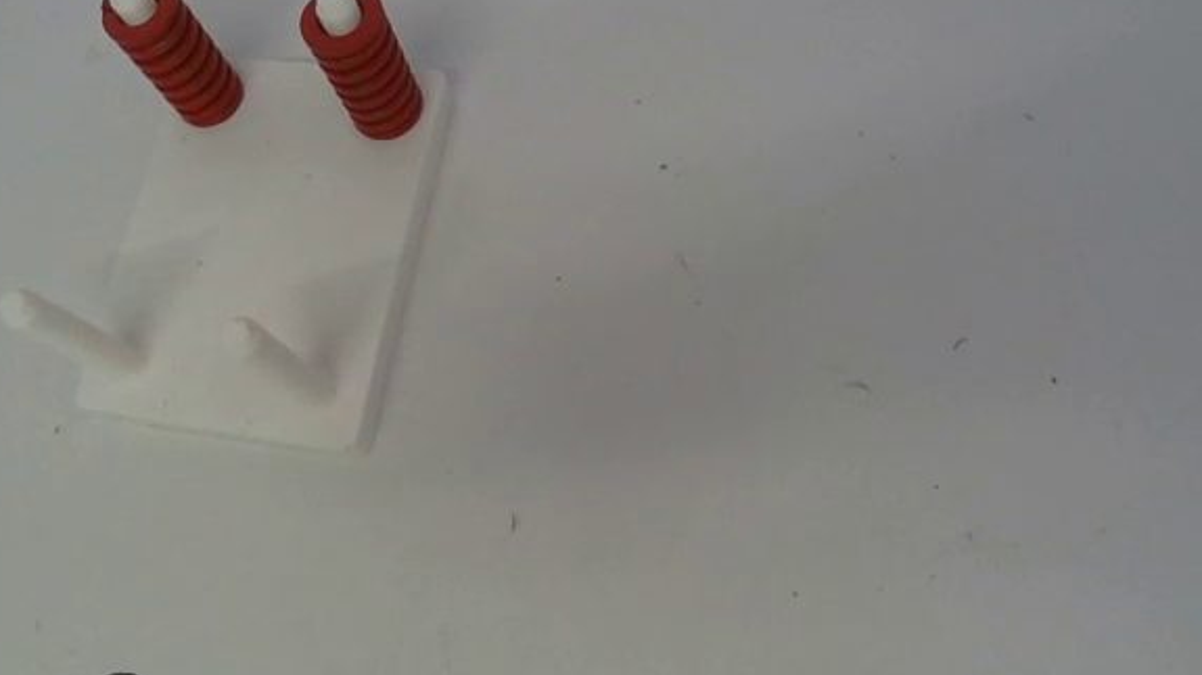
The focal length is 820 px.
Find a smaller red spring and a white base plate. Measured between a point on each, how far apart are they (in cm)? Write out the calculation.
Smaller red spring: at (172, 49), depth ≈ 30.5 cm
White base plate: at (279, 220), depth ≈ 33.1 cm
Difference across the image ≈ 6.6 cm
Depth difference = 33.1 - 30.5 = 2.6 cm
Total distance = sqrt(difference across the image^2 + depth difference^2) = sqrt(6.6^2 + 2.6^2) = 7.1 cm
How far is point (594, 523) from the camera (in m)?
0.287
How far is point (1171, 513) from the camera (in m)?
0.260
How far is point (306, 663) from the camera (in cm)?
29.0
